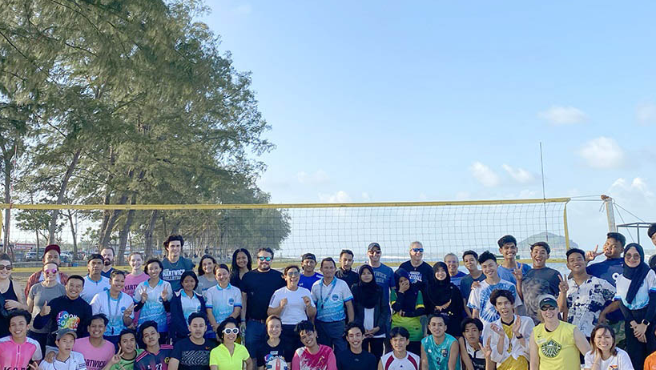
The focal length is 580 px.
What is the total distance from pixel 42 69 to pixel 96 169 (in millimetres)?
10662

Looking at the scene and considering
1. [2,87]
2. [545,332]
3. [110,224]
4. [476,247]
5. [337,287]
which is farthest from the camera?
[110,224]

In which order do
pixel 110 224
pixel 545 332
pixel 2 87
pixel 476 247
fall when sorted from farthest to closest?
pixel 110 224 > pixel 2 87 > pixel 476 247 > pixel 545 332

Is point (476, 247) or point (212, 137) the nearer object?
point (476, 247)

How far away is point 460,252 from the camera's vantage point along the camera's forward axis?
8540 millimetres

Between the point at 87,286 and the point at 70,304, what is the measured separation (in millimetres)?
399

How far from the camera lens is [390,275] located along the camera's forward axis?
18.9 feet

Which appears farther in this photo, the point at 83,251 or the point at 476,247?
the point at 83,251

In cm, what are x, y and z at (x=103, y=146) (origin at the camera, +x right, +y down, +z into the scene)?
(-610, -105, 1542)

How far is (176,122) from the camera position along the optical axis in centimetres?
1685

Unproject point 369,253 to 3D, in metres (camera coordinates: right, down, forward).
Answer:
(0.42, 0.71, 5.92)

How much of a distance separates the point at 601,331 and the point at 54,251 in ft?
15.4

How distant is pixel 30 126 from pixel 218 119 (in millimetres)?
6444

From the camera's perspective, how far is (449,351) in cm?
487

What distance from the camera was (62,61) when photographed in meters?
10.5

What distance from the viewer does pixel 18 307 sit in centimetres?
452

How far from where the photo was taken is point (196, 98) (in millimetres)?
9558

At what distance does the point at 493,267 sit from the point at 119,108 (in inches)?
477

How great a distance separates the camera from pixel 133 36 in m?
7.74

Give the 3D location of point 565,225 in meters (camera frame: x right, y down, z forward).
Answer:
(3.13, 0.54, 7.72)

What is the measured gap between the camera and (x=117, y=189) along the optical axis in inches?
701

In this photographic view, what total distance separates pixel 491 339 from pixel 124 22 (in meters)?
6.13
